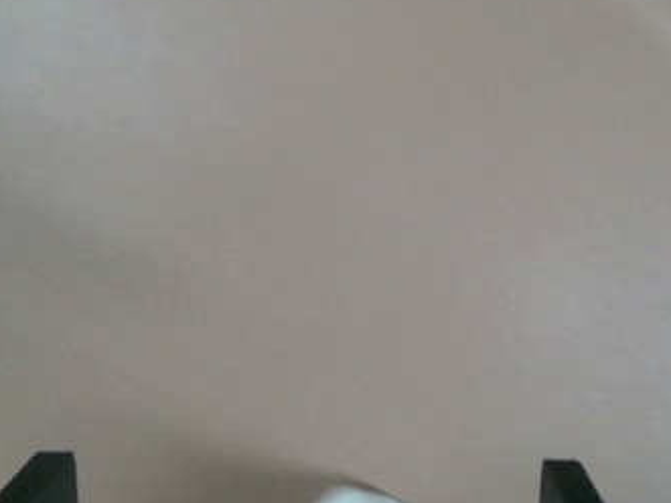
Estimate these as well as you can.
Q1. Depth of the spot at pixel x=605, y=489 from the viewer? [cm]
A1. 50.5 centimetres

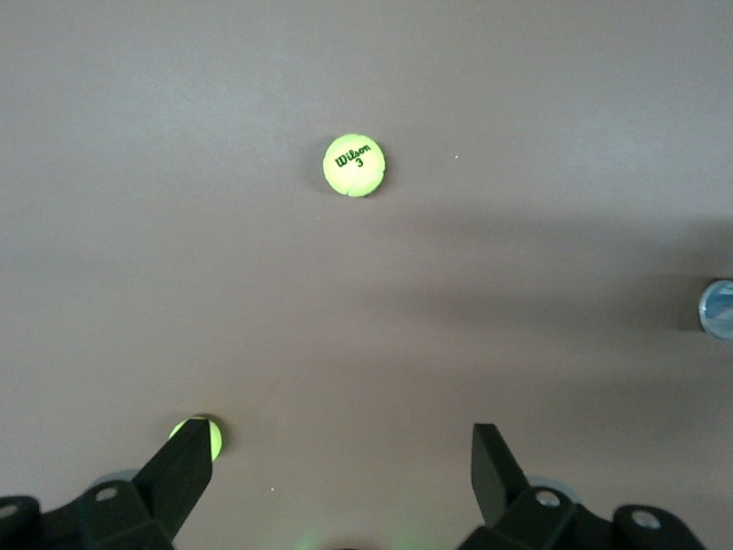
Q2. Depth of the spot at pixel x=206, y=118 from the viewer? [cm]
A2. 52.2 centimetres

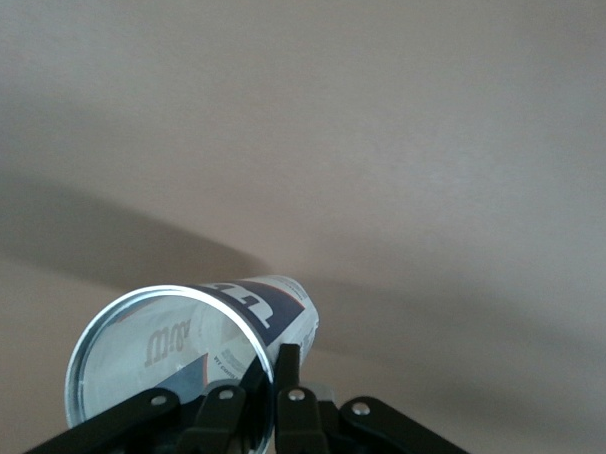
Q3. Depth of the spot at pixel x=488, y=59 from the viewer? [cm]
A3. 37.3 centimetres

